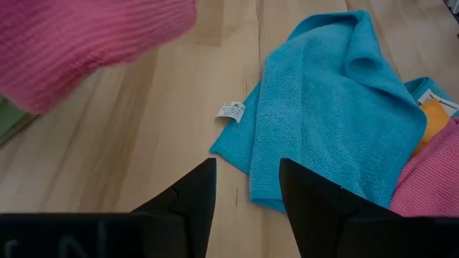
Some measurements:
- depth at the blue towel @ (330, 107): 0.225 meters.
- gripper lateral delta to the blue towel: 0.085 meters to the right.
